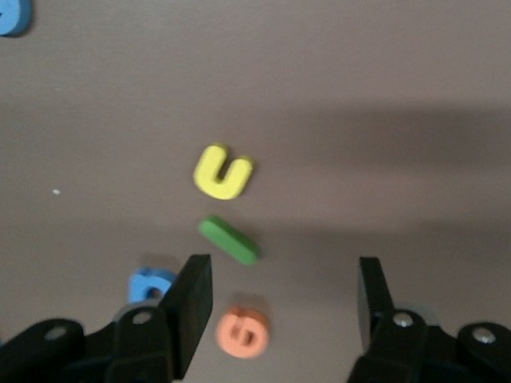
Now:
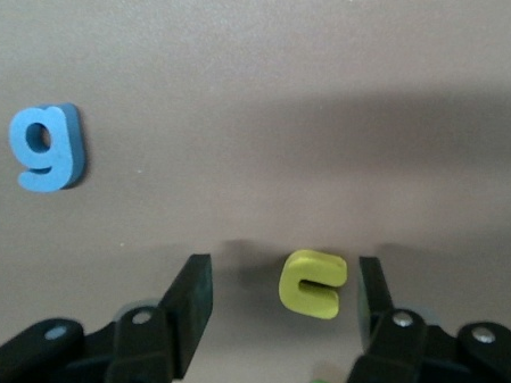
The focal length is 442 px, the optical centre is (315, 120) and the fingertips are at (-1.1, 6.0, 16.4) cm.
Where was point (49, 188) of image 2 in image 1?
out of view
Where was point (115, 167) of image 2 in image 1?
[56, 23]
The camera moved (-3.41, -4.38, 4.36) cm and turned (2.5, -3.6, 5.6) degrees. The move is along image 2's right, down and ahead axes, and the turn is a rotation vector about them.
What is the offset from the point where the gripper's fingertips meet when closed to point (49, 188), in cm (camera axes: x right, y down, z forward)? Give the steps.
Same point in image 1: out of view, so can't triangulate
Depth by eye ≈ 16.5 cm
Right of the camera ≈ -10.1 cm
Down from the camera ≈ 2.6 cm
Offset = (right, down, depth) - fingertips = (-10.1, 2.6, 16.5) - (-1.1, 6.0, 16.4) = (-9.0, -3.4, 0.1) cm
Is that point where the fingertips would close? no
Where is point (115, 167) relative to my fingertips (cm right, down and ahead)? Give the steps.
Same point in image 1: (56, 23)
Lens distortion: small
Corrected for the turn = (56, 23) rotated by (-2.5, 3.6, -5.6) degrees = (87, 69)
Shift in y = 69 - 167 = -98 px
Pixels from centre = 69 - 120 = -51 px
Depth = (focal length * move down - pixels from centre * move ahead) / shift = (442 * (-4.38) - (-51) * 4.36) / (-98) = (-1935.96 - (-222.36)) / (-98) = -1713.6 / (-98) = 17.5 cm
Right of the camera = (x - centre x) * depth / focal length = (115 - 315) * 17.5 / 442 = -7.9 cm
Down from the camera = (y - centre y) * depth / focal length = (167 - 120) * 17.5 / 442 = 1.9 cm
Offset = (right, down, depth) - fingertips = (-7.9, 1.9, 17.5) - (-1.1, 6.0, 16.4) = (-6.8, -4.1, 1.1) cm
Is that point where the fingertips would close? no
